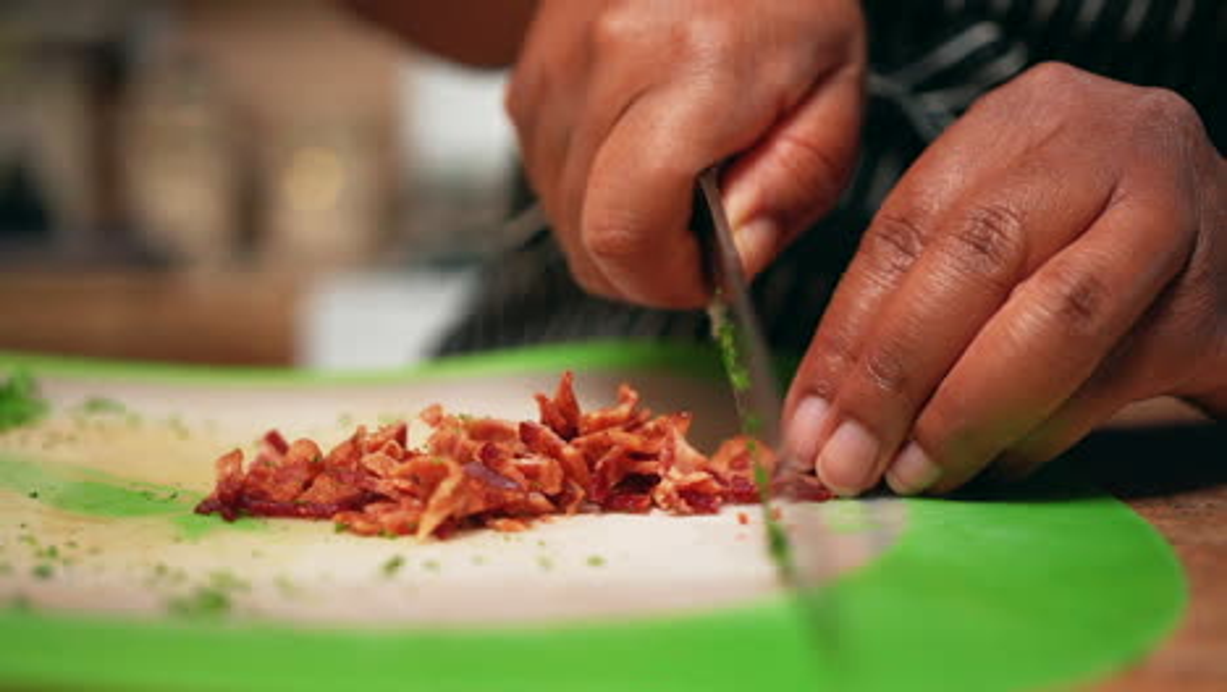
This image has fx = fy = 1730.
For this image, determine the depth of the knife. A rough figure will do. 0.42 metres.
